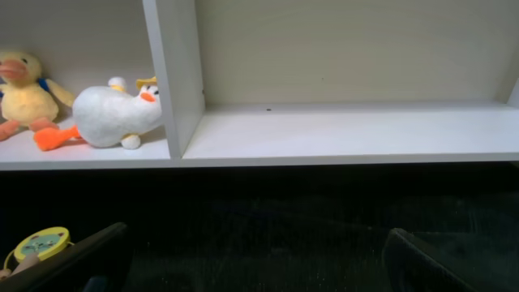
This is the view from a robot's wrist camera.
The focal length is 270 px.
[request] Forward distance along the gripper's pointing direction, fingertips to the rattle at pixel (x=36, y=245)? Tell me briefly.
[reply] About 13.2cm, forward only.
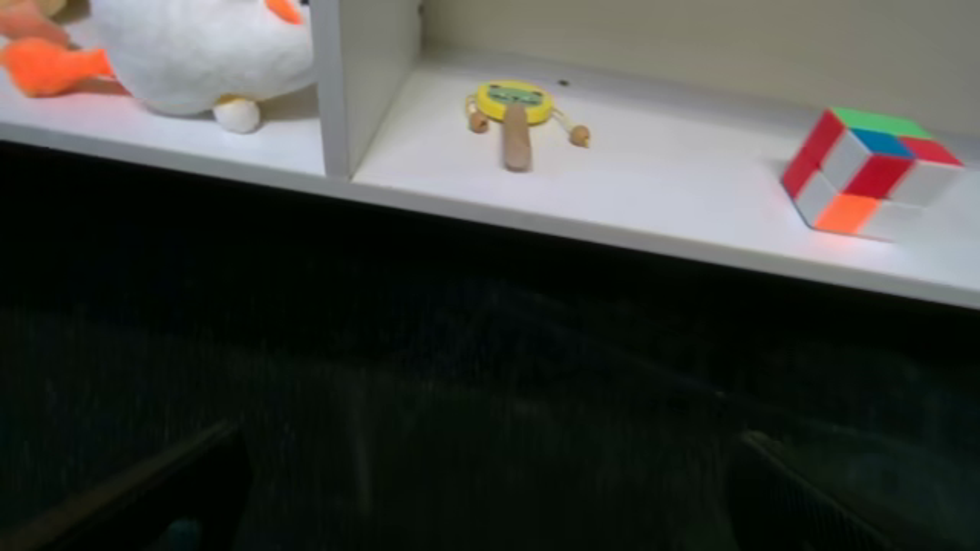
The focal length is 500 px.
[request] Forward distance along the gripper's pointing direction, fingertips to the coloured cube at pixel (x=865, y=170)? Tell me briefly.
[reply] About 17.3cm, forward only.
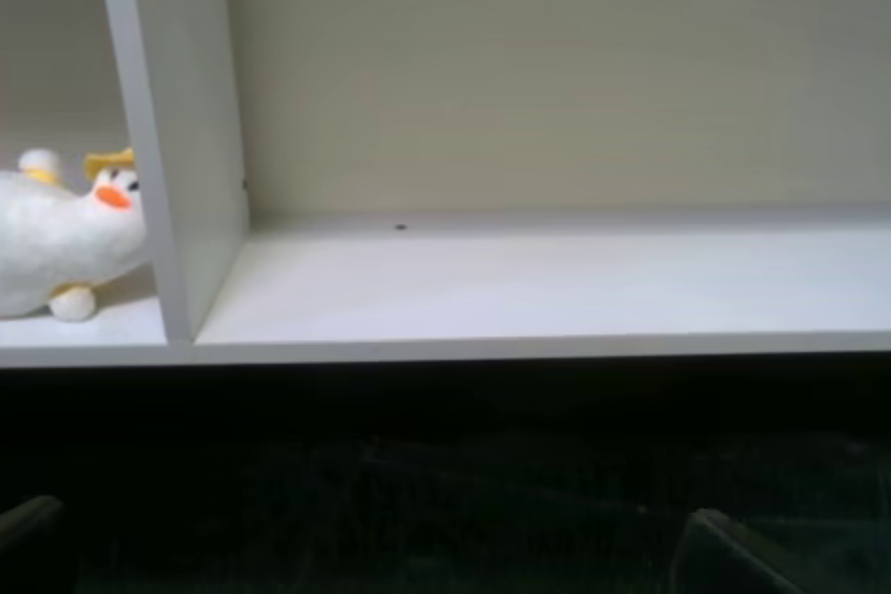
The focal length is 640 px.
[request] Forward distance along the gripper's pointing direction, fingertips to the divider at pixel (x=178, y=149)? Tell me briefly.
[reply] About 22.8cm, forward only.
